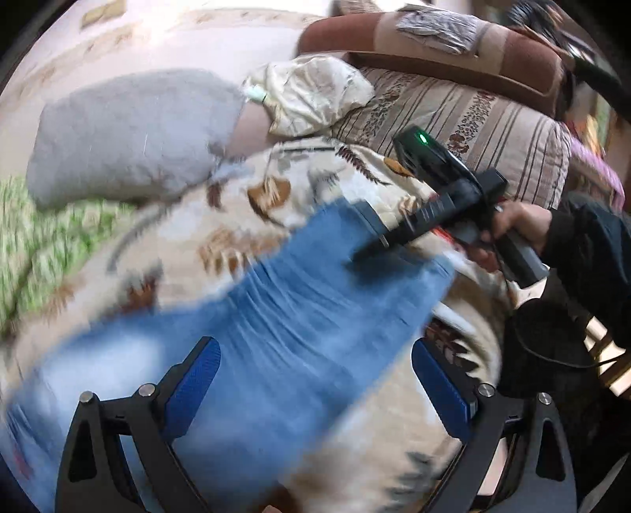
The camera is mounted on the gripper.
The spot at pixel 502,173 sits 0.35 m from the camera.
Between the spot at pixel 200,266 and the spot at pixel 179,298, the more distant from the lens is the spot at pixel 200,266.
Along the camera's viewing axis, the spot at pixel 408,384 is 0.19 m out.
The z-distance from the camera to the spot at pixel 277,177 is 0.48 m.
The segment joining the spot at pixel 200,275 and the spot at pixel 277,177 has a length of 0.29 m.
